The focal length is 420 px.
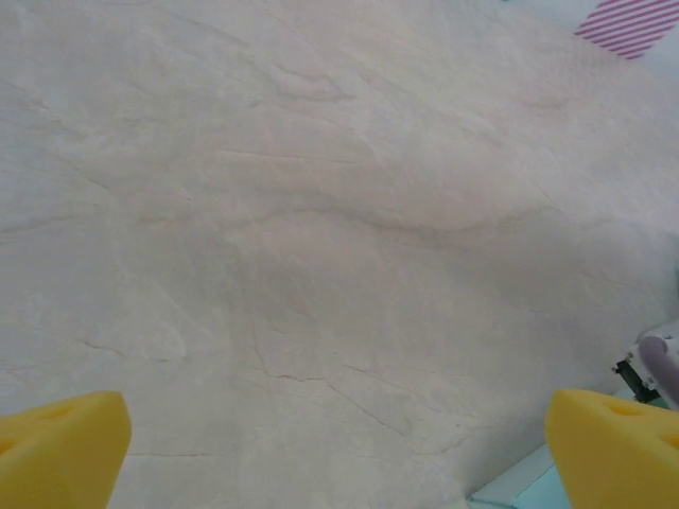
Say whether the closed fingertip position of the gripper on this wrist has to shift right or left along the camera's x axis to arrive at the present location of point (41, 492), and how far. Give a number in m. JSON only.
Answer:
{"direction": "left", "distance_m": 0.049}

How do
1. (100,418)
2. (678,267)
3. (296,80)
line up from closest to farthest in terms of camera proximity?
1. (100,418)
2. (296,80)
3. (678,267)

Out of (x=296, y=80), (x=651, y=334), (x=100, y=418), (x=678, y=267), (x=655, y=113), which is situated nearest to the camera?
(x=100, y=418)

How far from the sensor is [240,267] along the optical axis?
26.9cm

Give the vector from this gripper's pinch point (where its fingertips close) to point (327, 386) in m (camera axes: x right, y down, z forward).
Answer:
(-0.005, 0.044, 0.160)

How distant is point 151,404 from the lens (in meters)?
0.225

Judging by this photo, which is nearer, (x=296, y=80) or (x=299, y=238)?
(x=299, y=238)

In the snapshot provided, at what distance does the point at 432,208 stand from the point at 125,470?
0.863 feet

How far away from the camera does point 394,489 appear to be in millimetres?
239

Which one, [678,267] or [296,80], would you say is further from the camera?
[678,267]

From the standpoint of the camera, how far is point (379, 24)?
40.1 centimetres

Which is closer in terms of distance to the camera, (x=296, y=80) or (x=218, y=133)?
(x=218, y=133)

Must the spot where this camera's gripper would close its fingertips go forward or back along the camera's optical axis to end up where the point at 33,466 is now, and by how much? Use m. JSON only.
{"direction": "back", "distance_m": 0.027}

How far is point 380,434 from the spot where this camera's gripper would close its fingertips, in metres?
0.175

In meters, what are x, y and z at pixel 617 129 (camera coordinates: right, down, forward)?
(0.299, -0.132, 0.433)

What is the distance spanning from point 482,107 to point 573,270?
6.71 inches

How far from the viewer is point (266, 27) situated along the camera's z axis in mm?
361

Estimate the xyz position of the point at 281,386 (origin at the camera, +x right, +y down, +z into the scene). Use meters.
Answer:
(-0.031, 0.077, 0.246)

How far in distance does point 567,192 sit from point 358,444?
0.291m

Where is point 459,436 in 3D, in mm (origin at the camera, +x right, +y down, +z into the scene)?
(80, 114, 261)

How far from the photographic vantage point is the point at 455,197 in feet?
1.111

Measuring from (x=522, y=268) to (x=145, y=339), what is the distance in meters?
0.274

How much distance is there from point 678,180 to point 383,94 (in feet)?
1.059

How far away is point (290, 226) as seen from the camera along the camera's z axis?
0.950 ft

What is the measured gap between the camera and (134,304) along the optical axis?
0.243 m

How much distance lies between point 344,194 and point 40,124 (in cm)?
21.0

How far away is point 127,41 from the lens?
0.317m
